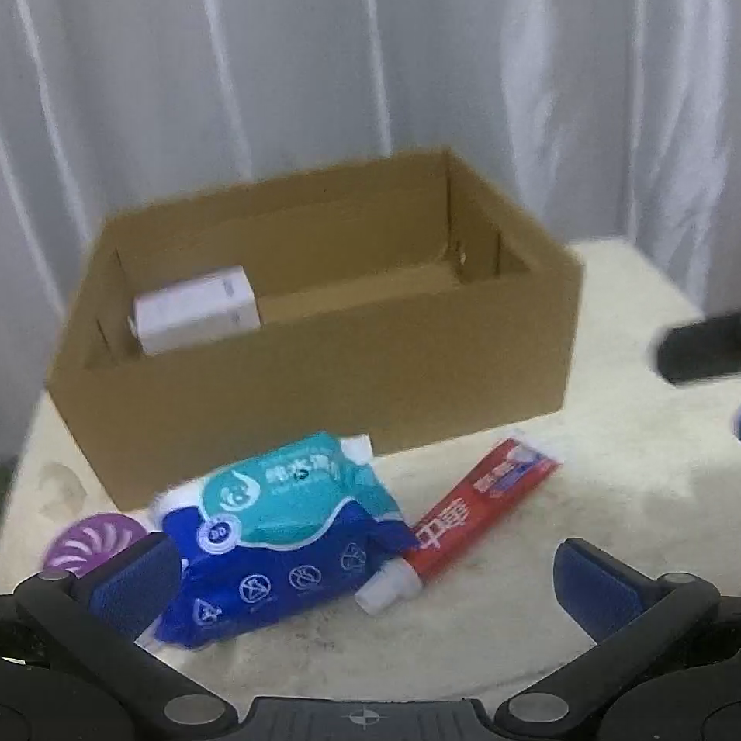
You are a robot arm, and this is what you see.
Query: Say someone nudges the purple disc straight toward the middle of the picture. Would it slide left or right?
Result: Right
Query: Would a coin placed midway between the red toothpaste tube and the blue wipes pack be on the left of the blue wipes pack in the photo?
Result: No
Query: If a hook dragged the purple disc horizontally until it reached the nearer side edge of the picture, would it move right or left?
Result: Left
Query: Would moving the gripper leftward in the image take it from the red toothpaste tube toward the blue wipes pack?
Result: Yes
